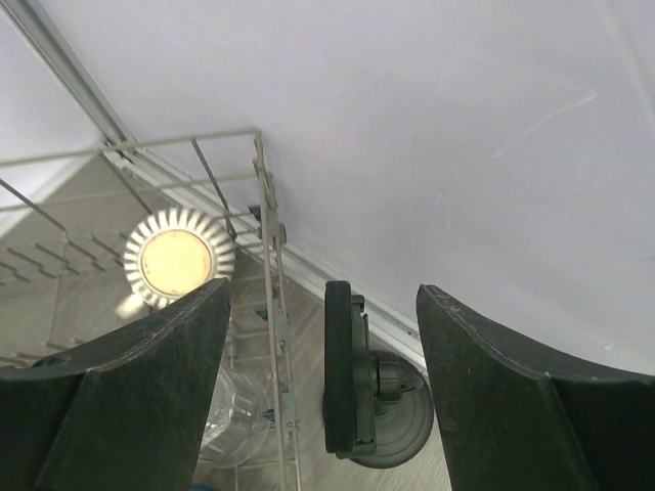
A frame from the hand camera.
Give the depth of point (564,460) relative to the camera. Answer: about 6.1 centimeters
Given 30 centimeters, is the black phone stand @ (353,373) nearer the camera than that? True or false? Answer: true
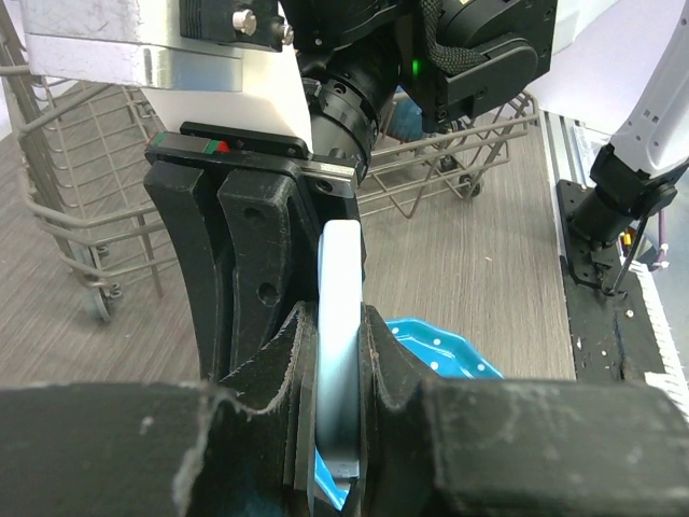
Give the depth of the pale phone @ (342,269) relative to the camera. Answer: about 12.3 centimeters
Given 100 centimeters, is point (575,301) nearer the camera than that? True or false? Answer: true
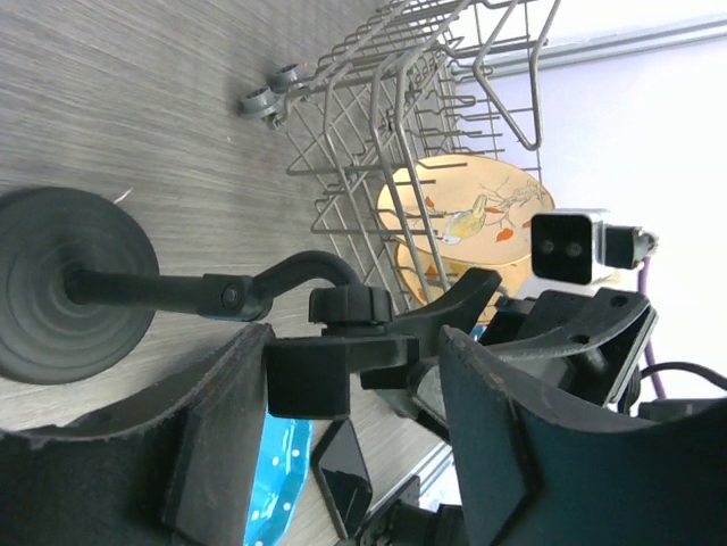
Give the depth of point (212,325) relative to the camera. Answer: about 35.8 centimeters
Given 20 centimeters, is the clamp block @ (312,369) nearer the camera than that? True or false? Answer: true
